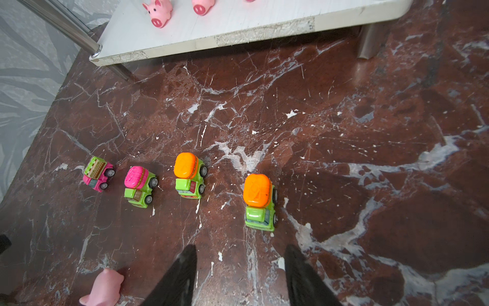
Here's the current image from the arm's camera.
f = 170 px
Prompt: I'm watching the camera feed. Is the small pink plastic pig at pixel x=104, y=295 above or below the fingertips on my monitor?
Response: below

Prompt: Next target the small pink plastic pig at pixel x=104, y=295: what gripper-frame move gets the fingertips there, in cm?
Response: left by 15.7 cm, down by 14.6 cm, forward by 5.2 cm

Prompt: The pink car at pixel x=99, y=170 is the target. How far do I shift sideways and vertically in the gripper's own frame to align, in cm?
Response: left by 22.6 cm, down by 6.3 cm

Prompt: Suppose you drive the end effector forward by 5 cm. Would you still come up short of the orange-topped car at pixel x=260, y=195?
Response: yes

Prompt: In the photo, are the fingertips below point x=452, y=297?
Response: no

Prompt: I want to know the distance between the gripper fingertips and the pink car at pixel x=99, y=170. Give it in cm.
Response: 29.9 cm

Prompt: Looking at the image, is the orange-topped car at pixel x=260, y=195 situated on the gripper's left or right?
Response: right

